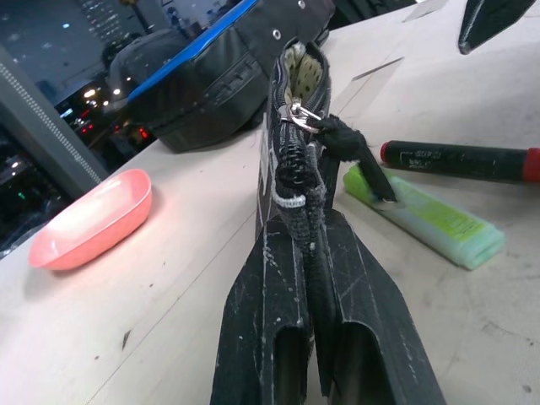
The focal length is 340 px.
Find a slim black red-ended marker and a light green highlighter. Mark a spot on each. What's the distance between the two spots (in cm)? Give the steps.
Slim black red-ended marker: pixel (473, 162), depth ≈ 20.0 cm
Light green highlighter: pixel (461, 236), depth ≈ 16.1 cm
Difference across the image ≈ 5.1 cm
Depth difference = 20.0 - 16.1 = 3.9 cm
Distance = √(difference across the image² + depth difference²) = √(5.1² + 3.9²) = 6.4 cm
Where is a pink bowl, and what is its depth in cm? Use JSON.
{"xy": [115, 208], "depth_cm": 41.0}
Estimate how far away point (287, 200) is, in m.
0.075
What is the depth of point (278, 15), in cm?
45.0
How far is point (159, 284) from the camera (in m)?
0.266
